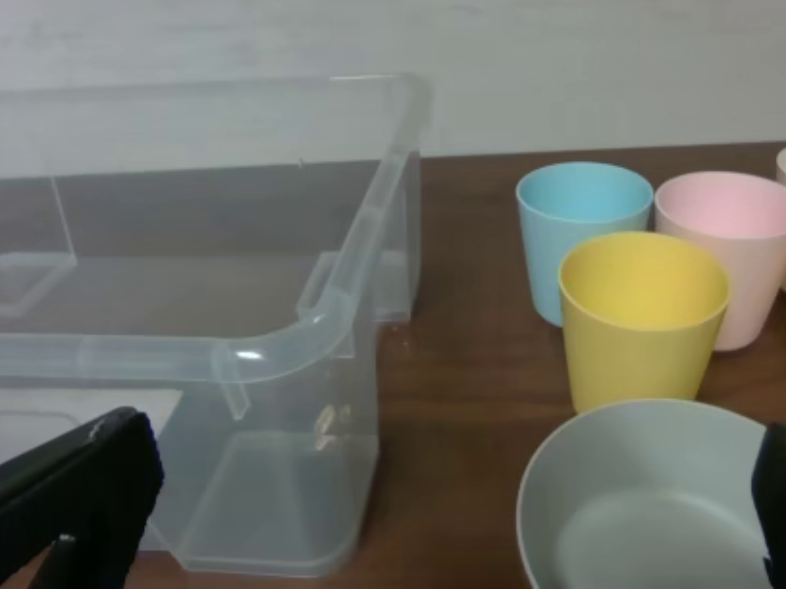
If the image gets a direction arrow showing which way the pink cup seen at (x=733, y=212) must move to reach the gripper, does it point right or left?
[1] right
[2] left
2
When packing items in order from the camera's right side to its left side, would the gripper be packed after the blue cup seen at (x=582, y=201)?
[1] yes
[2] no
1
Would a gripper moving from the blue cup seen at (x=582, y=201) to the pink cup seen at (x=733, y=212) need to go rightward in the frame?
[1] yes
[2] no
1
